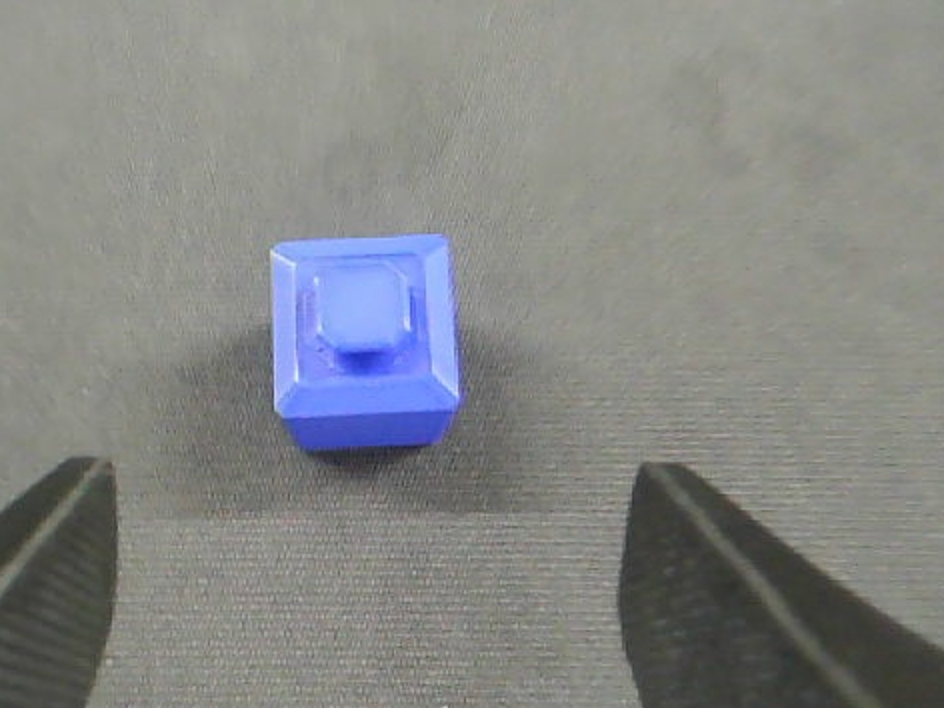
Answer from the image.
the blue block depth estimate: 9.4 in.
the blue block width across: 1.8 in.
